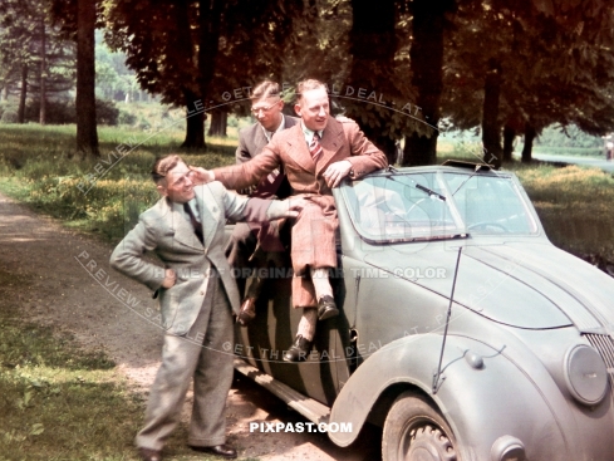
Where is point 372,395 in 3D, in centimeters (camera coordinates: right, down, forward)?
(36, 91, 455)

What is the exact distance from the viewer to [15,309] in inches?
327

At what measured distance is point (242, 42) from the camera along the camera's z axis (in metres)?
21.9

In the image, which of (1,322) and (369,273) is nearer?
(369,273)

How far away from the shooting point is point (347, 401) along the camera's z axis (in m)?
4.75

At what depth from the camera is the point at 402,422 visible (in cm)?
437

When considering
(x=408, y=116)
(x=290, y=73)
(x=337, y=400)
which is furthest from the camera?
(x=290, y=73)

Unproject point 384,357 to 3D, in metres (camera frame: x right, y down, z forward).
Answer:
(0.43, 0.70, 4.53)

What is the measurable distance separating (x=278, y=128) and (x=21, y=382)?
8.87 ft

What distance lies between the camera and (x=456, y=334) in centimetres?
433

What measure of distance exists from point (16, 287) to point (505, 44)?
41.9ft

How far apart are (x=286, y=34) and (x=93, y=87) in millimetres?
4495

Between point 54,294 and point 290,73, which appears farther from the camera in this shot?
point 290,73

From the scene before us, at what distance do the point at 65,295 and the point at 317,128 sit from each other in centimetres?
486

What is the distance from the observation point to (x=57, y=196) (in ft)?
48.9

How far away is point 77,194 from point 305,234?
10.6 meters

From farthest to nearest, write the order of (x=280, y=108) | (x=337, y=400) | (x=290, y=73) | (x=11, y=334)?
1. (x=290, y=73)
2. (x=11, y=334)
3. (x=280, y=108)
4. (x=337, y=400)

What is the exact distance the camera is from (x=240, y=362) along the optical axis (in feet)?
20.8

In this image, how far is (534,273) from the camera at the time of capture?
15.2 ft

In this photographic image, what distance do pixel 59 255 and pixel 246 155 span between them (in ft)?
19.0

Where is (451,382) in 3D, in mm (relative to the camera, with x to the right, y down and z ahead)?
(705, 742, 4029)

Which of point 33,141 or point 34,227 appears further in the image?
point 33,141

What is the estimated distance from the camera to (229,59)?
2439 centimetres
